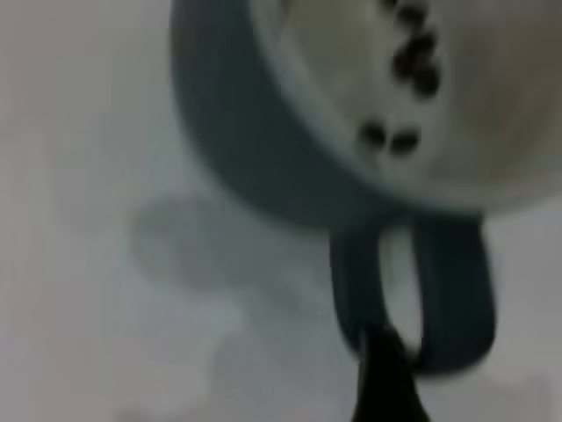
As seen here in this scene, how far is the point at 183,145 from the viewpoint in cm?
17.2

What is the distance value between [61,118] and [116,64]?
23 millimetres

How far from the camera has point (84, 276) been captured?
0.547ft

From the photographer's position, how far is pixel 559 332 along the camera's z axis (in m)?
0.211

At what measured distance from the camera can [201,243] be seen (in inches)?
6.89

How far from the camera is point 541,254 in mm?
208

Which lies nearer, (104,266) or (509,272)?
(104,266)

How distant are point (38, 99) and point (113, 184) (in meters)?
0.033

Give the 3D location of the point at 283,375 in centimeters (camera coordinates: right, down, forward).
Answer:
(0.2, 5.5, 18.3)

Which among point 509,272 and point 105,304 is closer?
point 105,304

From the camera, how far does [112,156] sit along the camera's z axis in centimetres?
16.7

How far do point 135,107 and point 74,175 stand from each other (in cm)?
2.8

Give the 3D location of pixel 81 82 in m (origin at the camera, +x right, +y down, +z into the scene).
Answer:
(-0.059, -0.040, 0.163)

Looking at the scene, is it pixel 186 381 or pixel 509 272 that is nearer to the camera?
pixel 186 381

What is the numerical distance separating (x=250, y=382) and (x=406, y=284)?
65 millimetres

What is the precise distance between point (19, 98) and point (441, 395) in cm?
17.4

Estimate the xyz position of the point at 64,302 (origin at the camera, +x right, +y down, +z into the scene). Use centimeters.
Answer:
(-6.5, 2.7, 16.5)

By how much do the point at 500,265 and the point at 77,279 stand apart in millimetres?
151

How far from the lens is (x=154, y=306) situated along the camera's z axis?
6.78 inches

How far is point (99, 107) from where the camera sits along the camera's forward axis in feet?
0.542

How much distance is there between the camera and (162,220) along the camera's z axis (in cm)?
17.2
